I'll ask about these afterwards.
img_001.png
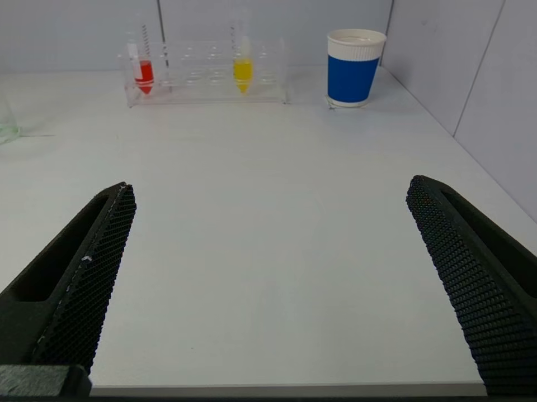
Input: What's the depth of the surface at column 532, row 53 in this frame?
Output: ~35 centimetres.
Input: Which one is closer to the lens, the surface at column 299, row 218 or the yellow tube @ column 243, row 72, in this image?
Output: The surface at column 299, row 218.
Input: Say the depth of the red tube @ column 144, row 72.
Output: ~51 centimetres.
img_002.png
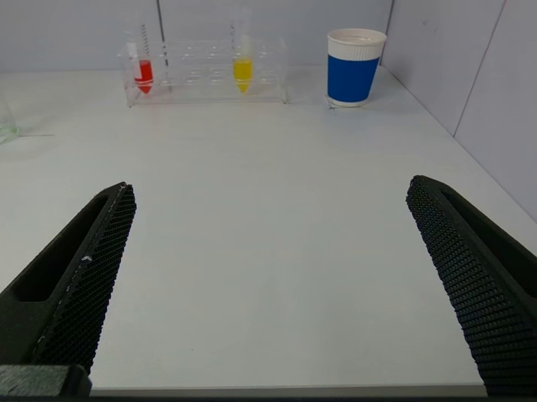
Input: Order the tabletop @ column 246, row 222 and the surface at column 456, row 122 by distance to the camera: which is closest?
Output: The tabletop @ column 246, row 222.
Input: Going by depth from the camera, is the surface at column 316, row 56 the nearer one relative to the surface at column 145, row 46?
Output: No.
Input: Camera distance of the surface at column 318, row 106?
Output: ~54 centimetres.
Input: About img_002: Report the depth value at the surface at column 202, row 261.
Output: ~29 centimetres.
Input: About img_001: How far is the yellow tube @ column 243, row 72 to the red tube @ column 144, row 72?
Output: ~14 centimetres.
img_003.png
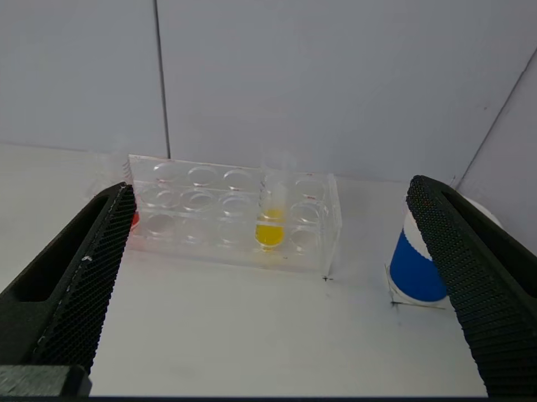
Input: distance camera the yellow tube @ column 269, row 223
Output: ~33 centimetres.
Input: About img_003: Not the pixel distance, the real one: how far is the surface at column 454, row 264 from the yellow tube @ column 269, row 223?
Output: ~24 centimetres.
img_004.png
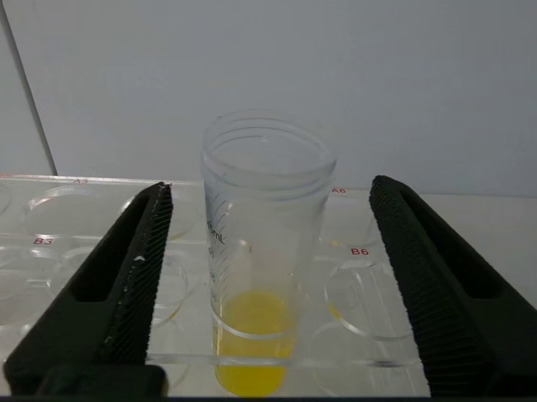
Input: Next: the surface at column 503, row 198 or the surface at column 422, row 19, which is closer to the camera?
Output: The surface at column 422, row 19.
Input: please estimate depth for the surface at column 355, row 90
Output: ~24 centimetres.
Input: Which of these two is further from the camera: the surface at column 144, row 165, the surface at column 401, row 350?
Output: The surface at column 144, row 165.
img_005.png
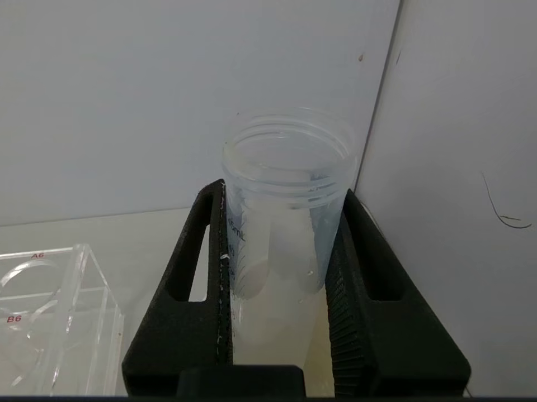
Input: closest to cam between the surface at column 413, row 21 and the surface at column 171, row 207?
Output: The surface at column 413, row 21.
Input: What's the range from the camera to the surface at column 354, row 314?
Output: ~8 centimetres.
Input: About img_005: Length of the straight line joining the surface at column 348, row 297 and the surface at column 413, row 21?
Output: ~20 centimetres.
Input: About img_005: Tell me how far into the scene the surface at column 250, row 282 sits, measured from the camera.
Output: ~11 centimetres.
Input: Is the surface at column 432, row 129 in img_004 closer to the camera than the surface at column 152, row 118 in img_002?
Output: Yes.
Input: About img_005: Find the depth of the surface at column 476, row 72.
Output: ~18 centimetres.
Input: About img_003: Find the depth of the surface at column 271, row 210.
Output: ~34 centimetres.
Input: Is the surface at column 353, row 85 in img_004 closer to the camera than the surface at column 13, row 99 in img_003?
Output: Yes.
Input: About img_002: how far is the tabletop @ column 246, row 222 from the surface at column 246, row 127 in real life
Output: ~19 centimetres.
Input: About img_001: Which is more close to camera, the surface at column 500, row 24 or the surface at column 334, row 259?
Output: The surface at column 334, row 259.
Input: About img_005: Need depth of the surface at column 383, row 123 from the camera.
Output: ~27 centimetres.
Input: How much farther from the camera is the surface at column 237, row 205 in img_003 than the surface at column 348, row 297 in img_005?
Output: 28 centimetres.
